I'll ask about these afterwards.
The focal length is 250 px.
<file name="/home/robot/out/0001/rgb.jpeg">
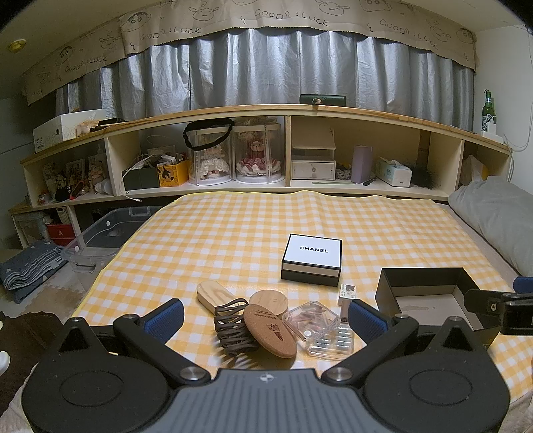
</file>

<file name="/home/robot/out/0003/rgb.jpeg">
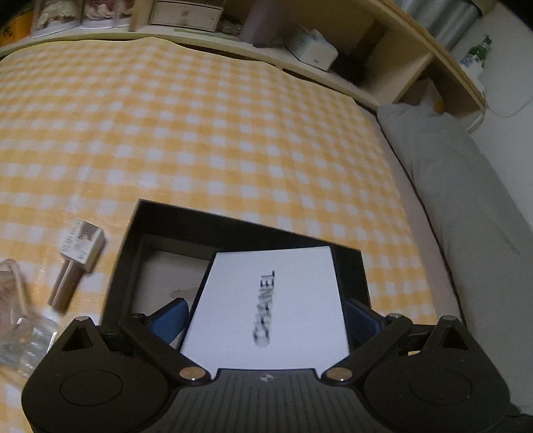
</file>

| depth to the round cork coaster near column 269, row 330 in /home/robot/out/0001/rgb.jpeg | 327 mm |
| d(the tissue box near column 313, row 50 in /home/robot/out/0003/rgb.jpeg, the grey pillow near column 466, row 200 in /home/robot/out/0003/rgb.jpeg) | 510 mm |
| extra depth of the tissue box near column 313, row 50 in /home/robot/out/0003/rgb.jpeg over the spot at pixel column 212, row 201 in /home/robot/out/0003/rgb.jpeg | 228 mm |
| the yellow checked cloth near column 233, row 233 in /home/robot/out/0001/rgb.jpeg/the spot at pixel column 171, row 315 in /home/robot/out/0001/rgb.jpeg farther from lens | The yellow checked cloth near column 233, row 233 in /home/robot/out/0001/rgb.jpeg |
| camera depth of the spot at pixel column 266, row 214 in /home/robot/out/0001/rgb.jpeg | 714 mm |
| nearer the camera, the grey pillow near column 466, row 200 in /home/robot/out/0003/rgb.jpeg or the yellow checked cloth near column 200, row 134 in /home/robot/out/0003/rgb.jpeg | The yellow checked cloth |
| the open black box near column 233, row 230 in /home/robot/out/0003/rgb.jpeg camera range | 195 mm |
